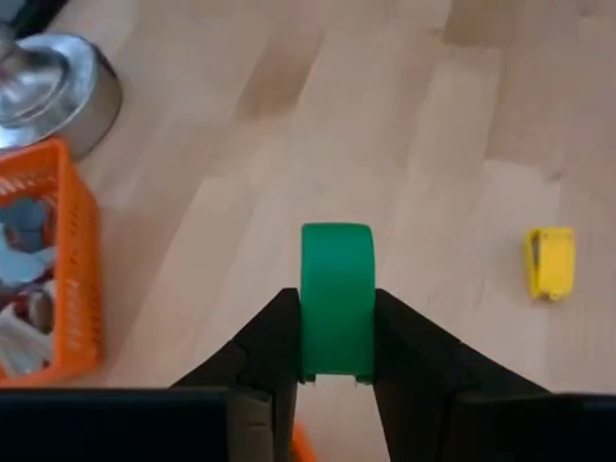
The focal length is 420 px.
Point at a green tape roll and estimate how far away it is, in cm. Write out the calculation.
Pixel: (336, 299)
Opposite edges: (337, 223), (337, 374)
Apparent size = 374 - 223 = 151 px
Real size ~ 3.5 cm
Distance from the camera = focal length * real size / apparent size = 420 * 3.5 / 151 = 9.7 cm
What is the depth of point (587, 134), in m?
0.267
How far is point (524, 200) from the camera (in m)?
0.256
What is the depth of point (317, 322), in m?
0.095
